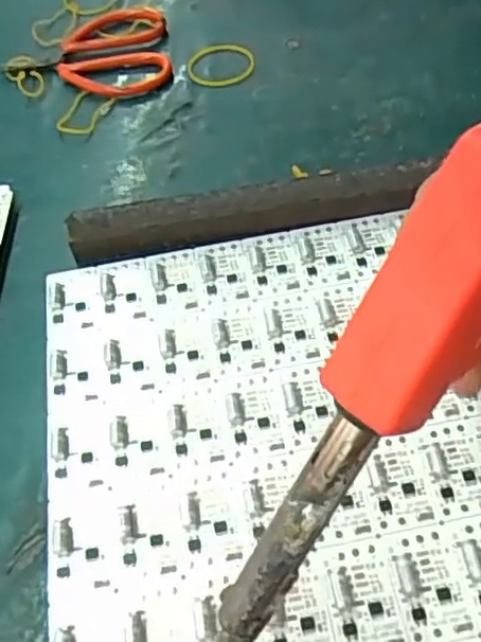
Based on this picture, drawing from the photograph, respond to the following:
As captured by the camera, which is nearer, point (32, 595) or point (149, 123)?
point (32, 595)

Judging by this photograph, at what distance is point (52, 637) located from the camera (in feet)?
0.871

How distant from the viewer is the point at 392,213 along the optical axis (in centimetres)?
36.3

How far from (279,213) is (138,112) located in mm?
134

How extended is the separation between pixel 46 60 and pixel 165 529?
1.086 feet

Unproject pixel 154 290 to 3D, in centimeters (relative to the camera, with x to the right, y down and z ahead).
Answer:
(-4.3, -1.5, 34.7)

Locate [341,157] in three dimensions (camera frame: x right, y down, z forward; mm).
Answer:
(58, -94, 393)

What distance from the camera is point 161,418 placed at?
1.013 feet

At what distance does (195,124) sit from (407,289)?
27.8 centimetres

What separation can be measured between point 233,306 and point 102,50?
0.235 m

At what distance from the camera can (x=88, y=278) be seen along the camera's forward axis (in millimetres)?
357

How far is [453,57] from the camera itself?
1.434ft

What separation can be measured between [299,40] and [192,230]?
18.7 cm

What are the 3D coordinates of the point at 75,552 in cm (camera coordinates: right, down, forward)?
(-6.4, 9.0, 28.0)

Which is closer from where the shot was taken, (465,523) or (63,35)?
(465,523)

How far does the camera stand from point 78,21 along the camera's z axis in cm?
48.5

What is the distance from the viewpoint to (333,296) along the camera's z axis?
13.35 inches

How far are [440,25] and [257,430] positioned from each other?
32.1 centimetres

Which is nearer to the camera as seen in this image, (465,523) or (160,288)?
(465,523)

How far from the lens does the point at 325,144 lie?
1.315 ft

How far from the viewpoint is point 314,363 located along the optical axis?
0.320 m

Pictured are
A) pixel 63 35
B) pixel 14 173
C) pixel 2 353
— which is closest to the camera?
pixel 2 353

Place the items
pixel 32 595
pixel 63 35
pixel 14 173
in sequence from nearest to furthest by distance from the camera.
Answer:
pixel 32 595 → pixel 14 173 → pixel 63 35
